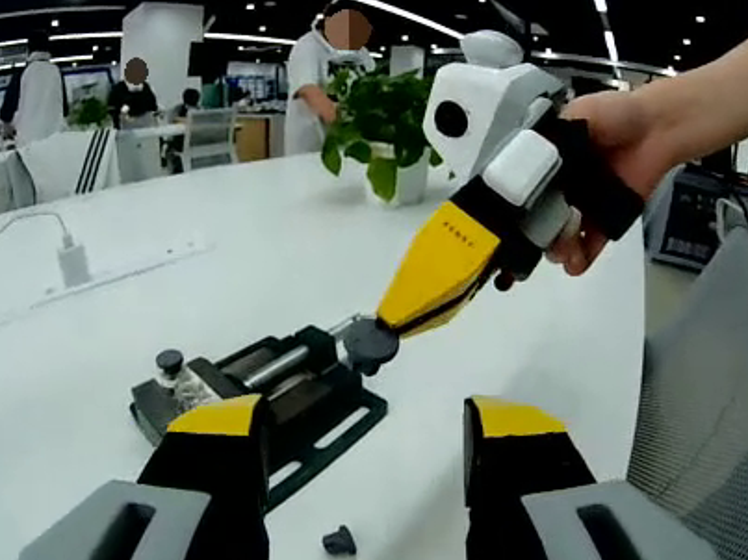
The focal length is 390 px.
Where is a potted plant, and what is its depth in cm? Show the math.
Pixel: (375, 130)
Edges: (378, 200), (386, 72)
Size in the image = sqrt((386 - 378)**2 + (200 - 72)**2) = 128 px
Actual size ~ 26.4 cm
Distance = focal length * actual size / size in the image = 390 * 26.4 / 128 = 80.4 cm
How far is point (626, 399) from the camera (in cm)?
26.2
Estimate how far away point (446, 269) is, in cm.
12.7
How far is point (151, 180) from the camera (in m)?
1.030
